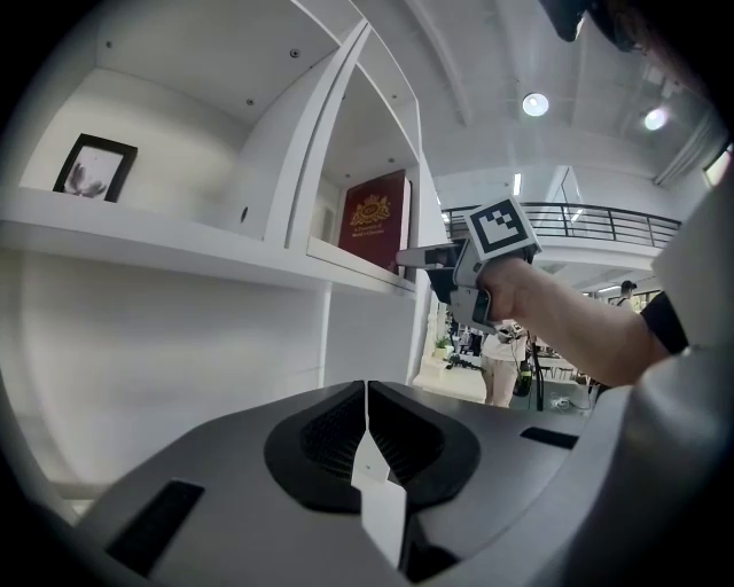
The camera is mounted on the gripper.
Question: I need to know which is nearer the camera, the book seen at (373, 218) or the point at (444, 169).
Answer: The nearer to the camera, of the book seen at (373, 218) and the point at (444, 169), is the book seen at (373, 218).

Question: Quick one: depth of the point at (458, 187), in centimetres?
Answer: The depth of the point at (458, 187) is 374.8 cm.

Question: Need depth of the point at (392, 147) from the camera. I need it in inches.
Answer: The z-distance from the camera to the point at (392, 147) is 12.1 in.

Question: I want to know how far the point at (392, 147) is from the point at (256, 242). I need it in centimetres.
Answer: The real-world distance between the point at (392, 147) and the point at (256, 242) is approximately 37.9 cm.

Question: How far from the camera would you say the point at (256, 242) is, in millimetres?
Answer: The point at (256, 242) appears at a camera distance of 92 mm.

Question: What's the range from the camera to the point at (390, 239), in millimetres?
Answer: Seen from the camera, the point at (390, 239) lies at a depth of 316 mm.

